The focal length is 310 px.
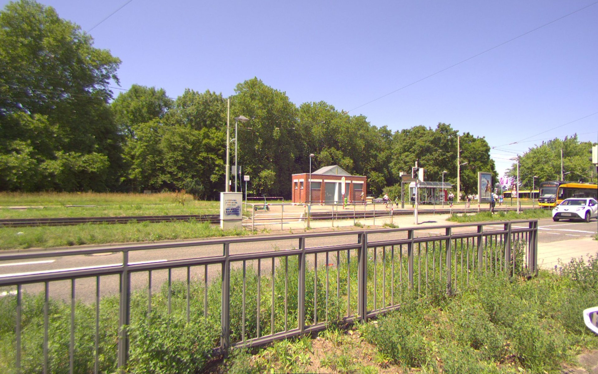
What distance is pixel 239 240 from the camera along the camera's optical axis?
10.2 meters

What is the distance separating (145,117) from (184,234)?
59.8 m

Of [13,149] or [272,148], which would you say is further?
[272,148]

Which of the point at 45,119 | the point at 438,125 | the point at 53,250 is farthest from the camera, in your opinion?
the point at 438,125

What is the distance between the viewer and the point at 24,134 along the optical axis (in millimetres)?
34499

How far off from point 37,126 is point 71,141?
5.12 metres

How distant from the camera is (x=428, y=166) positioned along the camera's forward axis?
5881 centimetres

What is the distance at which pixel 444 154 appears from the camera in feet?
198

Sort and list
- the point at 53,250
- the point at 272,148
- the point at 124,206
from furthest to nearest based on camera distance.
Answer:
the point at 272,148
the point at 124,206
the point at 53,250

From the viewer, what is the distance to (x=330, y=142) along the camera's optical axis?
2788 inches

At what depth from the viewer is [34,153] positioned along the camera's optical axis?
3303 centimetres

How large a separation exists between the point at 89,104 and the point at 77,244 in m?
42.5

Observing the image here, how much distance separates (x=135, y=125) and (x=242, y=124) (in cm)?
2587

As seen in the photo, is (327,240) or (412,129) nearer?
(327,240)

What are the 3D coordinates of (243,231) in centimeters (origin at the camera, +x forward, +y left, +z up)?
(1116, 212, -149)

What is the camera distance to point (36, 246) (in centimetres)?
809

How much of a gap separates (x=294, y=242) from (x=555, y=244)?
729 cm

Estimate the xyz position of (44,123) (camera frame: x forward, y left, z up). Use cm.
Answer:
(3438, 2876, 710)

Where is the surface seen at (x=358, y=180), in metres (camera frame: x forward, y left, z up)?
(36.33, -6.71, 1.00)

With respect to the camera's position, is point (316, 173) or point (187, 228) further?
point (316, 173)

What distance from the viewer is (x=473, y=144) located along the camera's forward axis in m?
65.3

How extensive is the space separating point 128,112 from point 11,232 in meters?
73.1

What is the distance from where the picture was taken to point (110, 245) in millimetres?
8909
